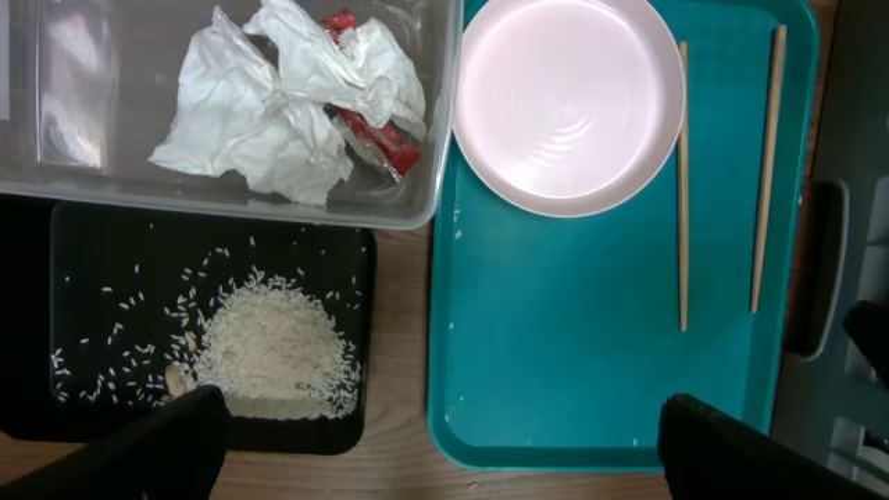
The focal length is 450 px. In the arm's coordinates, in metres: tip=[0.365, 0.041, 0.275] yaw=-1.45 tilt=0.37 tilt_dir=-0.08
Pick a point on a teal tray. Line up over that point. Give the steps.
Teal tray: pixel (563, 354)
Where the gripper would land: (418, 261)
Gap right in the image ≈ 0.126 m
Gap up in the image ≈ -0.082 m
Image right, in the arm's axes = (cos(yaw), sin(yaw)) = (cos(-1.45), sin(-1.45)) = (0.121, -0.993)
Image up, in the arm's axes = (-sin(yaw), cos(yaw)) = (0.993, 0.121)
Move = gap right * image right + gap up * image up = 0.126 * (0.121, -0.993) + (-0.082) * (0.993, 0.121) = (-0.066, -0.135) m
Target = tip + move = (0.365, 0.041) + (-0.066, -0.135) = (0.299, -0.094) m
Length of the move = sqrt((-0.066)^2 + (-0.135)^2) = 0.150 m
Lined up already (within 0.02 m)? 0.150 >= 0.02, so no
